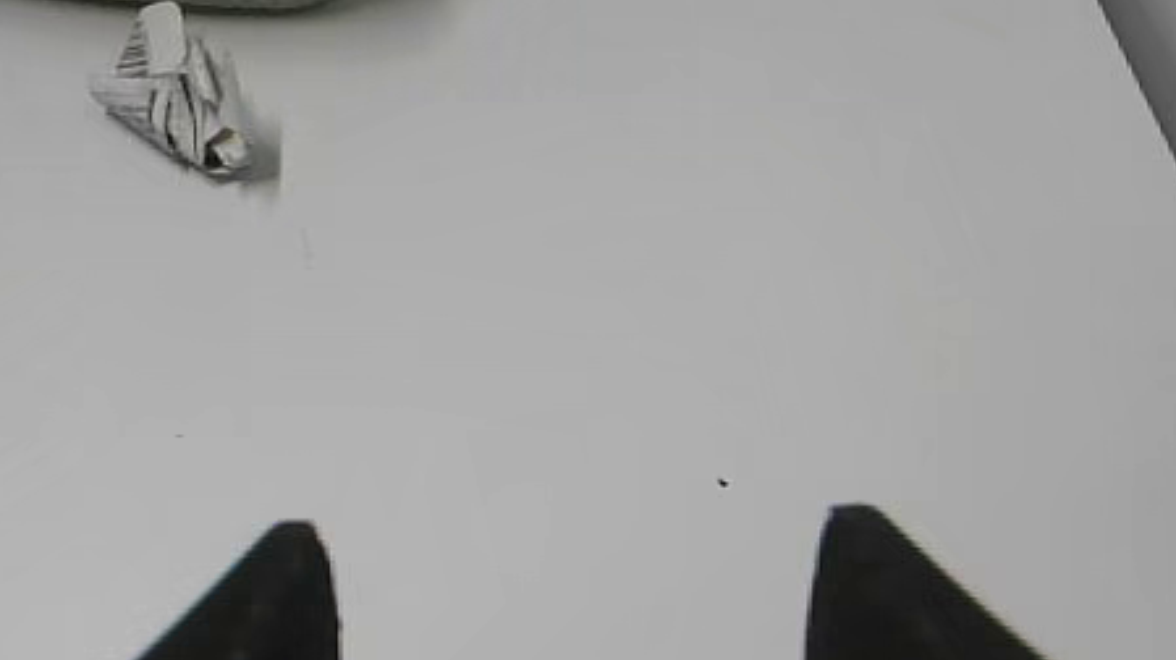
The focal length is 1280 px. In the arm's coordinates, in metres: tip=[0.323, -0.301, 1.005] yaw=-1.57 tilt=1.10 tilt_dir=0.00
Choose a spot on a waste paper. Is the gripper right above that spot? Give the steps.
Waste paper: at (174, 92)
Where the gripper would land: below the image
Offset right in the image ≈ -0.139 m
Offset up in the image ≈ 0.303 m
Image right, in the arm's axes = (cos(yaw), sin(yaw)) = (cos(-1.57), sin(-1.57)) = (0.001, -1.000)
Image up, in the arm's axes = (-sin(yaw), cos(yaw)) = (1.000, 0.001)
Move = offset right · image right + offset up · image up = -0.139 · (0.001, -1.000) + 0.303 · (1.000, 0.001) = (0.303, 0.139) m
Target = tip + move = (0.323, -0.301) + (0.303, 0.139) = (0.626, -0.162) m
Distance to move = √(0.303² + 0.139²) = 0.333 m
Lined up (within 0.02 m)? 0.333 ≥ 0.02, so no
